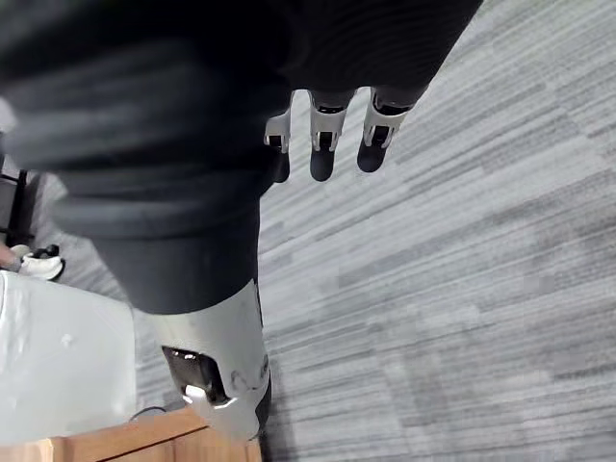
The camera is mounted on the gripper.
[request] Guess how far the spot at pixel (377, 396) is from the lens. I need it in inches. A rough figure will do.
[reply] 24 inches
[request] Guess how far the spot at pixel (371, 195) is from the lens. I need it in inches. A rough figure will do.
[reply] 29 inches
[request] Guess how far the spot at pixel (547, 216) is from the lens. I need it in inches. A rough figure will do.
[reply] 21 inches
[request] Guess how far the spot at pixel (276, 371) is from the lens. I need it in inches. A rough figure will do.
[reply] 31 inches
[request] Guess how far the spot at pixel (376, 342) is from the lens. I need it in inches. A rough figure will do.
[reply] 25 inches
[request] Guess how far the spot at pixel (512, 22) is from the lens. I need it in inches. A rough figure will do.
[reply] 25 inches
